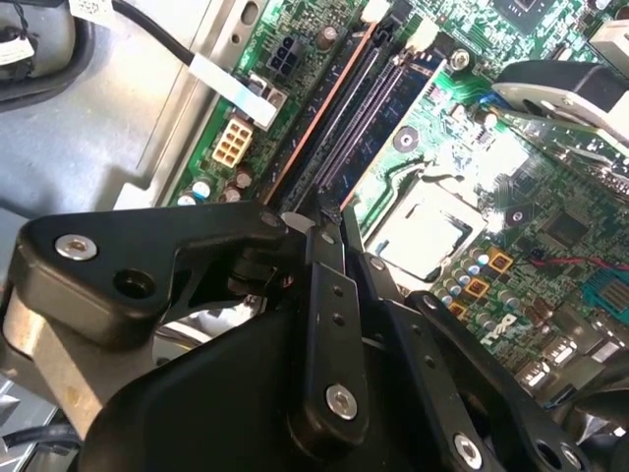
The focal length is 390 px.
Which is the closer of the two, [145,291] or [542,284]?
[145,291]

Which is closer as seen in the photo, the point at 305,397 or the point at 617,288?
the point at 305,397

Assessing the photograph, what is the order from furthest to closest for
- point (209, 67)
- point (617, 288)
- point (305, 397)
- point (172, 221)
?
point (617, 288)
point (209, 67)
point (172, 221)
point (305, 397)

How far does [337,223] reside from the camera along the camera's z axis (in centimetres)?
14.0

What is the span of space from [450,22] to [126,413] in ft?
0.571

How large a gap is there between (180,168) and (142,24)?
6.2 cm

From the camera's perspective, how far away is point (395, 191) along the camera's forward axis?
0.616 feet

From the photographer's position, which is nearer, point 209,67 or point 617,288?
point 209,67

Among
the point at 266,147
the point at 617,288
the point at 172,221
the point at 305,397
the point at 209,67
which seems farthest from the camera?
the point at 617,288

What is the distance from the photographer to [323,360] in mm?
72

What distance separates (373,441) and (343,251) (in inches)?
2.56

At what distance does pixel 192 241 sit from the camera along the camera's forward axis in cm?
8.9

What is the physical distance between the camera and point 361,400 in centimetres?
6.7

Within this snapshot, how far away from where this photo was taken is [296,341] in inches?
3.16

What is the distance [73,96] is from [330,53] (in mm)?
118

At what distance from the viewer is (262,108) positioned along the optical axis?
0.148 meters

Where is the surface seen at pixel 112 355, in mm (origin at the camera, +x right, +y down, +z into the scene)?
(-35, 21, 67)

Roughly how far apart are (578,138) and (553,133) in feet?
0.046

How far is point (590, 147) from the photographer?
0.410 feet

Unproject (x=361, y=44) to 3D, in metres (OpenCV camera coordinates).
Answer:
(0.016, -0.065, 0.132)

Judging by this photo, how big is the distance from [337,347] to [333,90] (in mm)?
100

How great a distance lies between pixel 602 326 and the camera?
215 millimetres

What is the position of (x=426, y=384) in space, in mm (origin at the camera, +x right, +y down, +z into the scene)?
(22, 29, 75)
